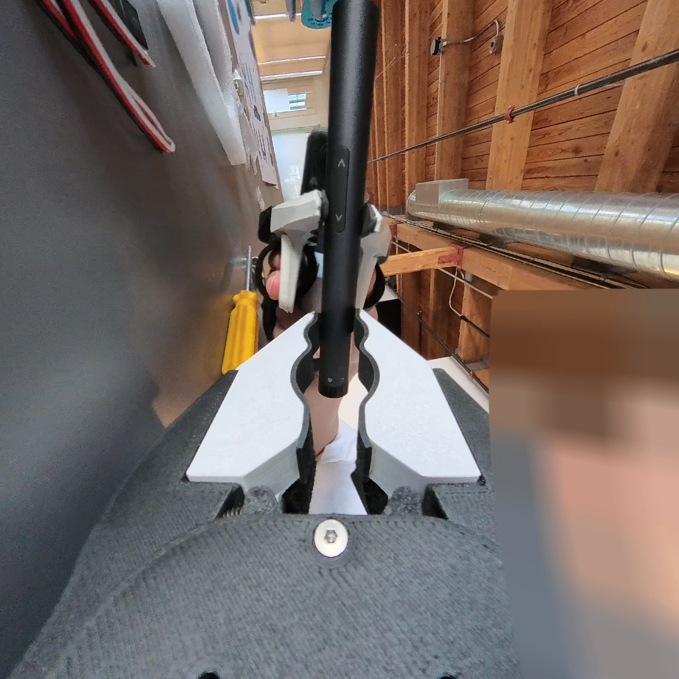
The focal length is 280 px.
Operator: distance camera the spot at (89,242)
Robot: 0.07 m
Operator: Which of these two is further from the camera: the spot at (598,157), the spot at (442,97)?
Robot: The spot at (442,97)
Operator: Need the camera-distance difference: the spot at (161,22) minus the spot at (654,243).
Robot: -1.13 m
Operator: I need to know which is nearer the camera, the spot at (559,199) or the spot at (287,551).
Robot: The spot at (287,551)
